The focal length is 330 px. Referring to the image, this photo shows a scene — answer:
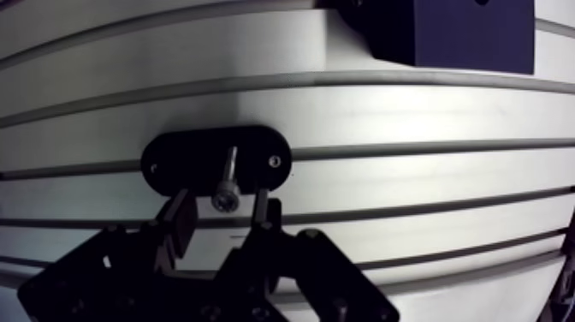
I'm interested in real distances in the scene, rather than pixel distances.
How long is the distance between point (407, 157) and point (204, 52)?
155 mm

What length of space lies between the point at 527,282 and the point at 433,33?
0.972 ft

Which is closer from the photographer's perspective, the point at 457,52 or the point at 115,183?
the point at 457,52

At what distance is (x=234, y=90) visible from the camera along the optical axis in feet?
0.685

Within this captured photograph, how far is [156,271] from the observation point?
0.103 meters

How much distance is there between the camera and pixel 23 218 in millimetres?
249

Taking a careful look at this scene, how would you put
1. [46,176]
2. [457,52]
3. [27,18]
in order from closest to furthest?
[457,52] → [27,18] → [46,176]

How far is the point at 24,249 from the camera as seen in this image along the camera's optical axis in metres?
0.255

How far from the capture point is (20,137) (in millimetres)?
212

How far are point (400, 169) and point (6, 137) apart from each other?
1.086ft

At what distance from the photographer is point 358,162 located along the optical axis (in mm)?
224

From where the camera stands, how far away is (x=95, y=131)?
21.3 cm

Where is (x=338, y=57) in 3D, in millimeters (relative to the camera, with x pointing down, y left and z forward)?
(-71, -34, 197)

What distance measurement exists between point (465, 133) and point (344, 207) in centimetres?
10.8

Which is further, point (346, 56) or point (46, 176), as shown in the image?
point (46, 176)

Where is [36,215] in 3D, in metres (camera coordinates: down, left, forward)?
(0.042, 0.231, 0.239)

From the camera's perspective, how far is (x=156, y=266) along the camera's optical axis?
106mm

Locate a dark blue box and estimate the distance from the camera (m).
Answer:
(444,31), 0.125 m
